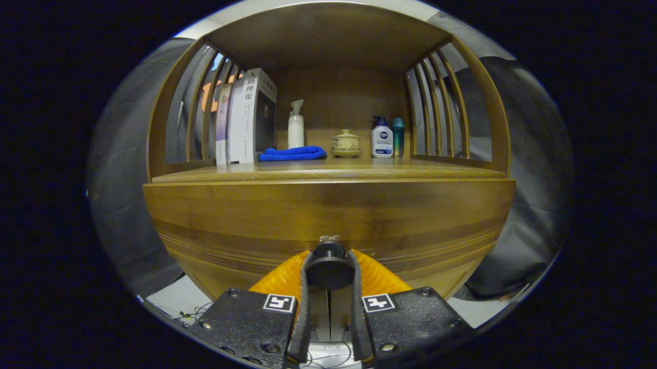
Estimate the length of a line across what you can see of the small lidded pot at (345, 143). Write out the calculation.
Real size ≈ 6.9 cm
Edge pixels: (332, 143), (360, 143)
Size in pixels = 360 − 332 = 28 px
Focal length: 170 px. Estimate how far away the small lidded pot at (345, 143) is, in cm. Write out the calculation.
Distance from the camera = focal length × real size / size in pixels = 170 × 6.9 / 28 = 41.9 cm
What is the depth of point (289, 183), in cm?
12.6
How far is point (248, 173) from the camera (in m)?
0.131
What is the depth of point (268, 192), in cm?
12.6
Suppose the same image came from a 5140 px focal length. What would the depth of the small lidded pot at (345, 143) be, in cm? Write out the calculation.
Distance from the camera = focal length × real size / size in pixels = 5140 × 6.9 / 28 = 1266.6 cm
